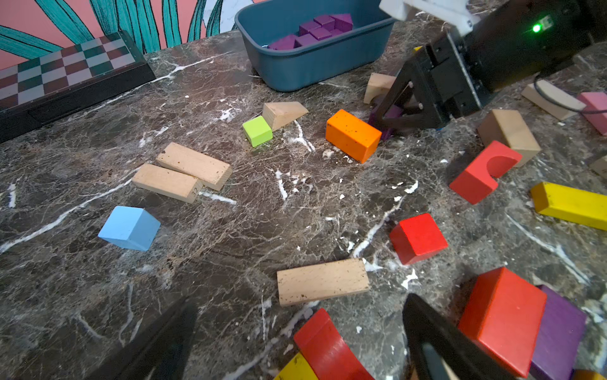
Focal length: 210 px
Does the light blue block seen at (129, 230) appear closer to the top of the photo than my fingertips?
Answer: yes
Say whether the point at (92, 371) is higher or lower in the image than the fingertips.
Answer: lower
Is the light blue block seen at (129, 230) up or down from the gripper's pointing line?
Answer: down
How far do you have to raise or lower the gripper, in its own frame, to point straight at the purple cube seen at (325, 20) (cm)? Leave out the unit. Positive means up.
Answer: 16.3
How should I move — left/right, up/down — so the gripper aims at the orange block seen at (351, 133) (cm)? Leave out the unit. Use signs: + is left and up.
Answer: [-6.0, 2.6]
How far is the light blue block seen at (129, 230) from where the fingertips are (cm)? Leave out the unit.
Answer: 17.8
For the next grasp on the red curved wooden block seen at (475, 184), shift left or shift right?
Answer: right
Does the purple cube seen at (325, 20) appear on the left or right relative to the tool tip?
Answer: right
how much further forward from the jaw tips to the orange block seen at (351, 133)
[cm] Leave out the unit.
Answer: 17.9
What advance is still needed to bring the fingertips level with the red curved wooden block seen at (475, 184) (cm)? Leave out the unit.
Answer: 12.4
